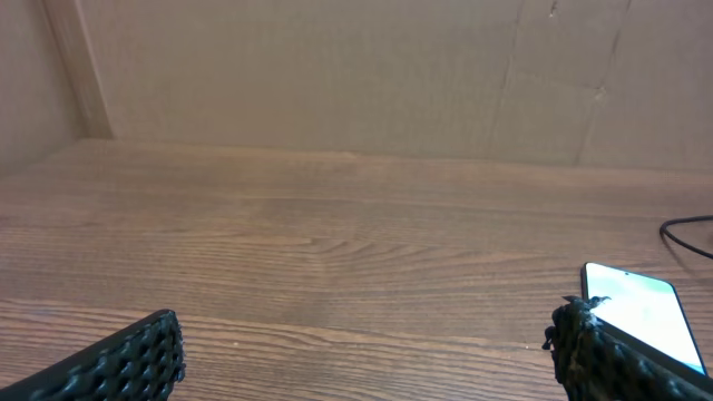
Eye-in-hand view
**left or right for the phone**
That's right.

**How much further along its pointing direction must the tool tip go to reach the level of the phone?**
That'd be 170 mm.

